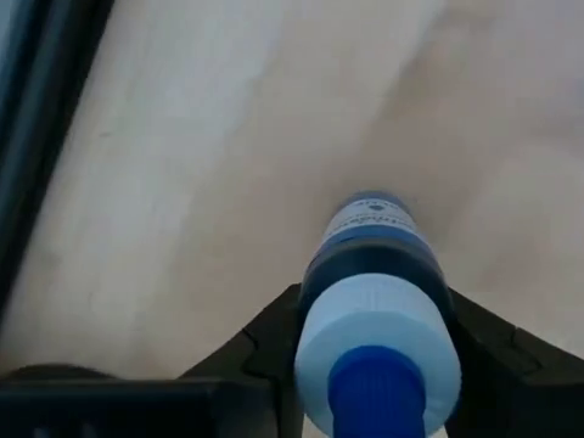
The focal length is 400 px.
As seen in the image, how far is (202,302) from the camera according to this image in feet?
0.599

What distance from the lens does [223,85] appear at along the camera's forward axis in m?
0.158

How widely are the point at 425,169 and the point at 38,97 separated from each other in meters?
0.154

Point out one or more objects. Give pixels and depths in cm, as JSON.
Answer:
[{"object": "blue bottle", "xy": [375, 298], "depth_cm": 6.3}]

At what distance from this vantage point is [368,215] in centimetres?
10.5

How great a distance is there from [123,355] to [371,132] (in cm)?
15.9

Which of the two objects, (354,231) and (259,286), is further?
(259,286)

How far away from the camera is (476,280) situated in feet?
0.499

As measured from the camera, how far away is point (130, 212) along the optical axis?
0.180m

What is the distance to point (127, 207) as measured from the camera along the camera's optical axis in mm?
180

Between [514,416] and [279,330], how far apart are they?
0.137 feet

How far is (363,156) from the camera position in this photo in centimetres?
15.1

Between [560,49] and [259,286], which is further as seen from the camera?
[259,286]

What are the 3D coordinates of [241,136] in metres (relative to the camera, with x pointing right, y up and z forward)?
(-0.020, 0.033, 0.161)

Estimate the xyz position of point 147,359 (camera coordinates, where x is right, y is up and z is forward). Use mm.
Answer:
(-70, -69, 197)

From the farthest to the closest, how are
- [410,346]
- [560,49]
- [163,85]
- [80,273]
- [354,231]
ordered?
[80,273], [163,85], [560,49], [354,231], [410,346]

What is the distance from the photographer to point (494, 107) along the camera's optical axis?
0.449ft

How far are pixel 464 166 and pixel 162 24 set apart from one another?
0.422ft
